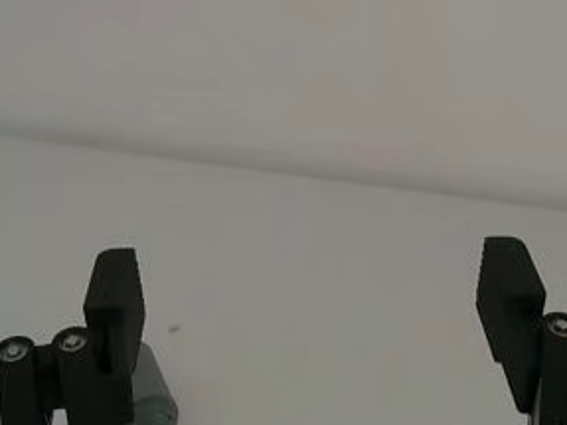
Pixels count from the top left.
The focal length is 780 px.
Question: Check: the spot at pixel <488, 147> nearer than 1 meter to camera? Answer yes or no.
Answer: Yes.

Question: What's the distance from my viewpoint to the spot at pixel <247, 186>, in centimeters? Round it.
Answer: Depth: 47 centimeters.

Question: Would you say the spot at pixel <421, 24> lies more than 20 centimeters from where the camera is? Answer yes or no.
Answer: Yes.

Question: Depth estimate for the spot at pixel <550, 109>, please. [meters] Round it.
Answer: About 0.44 meters from the camera.

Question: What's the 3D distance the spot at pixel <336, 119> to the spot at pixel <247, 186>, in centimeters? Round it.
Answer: ~7 centimeters

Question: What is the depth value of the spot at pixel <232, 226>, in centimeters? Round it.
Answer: About 44 centimeters.

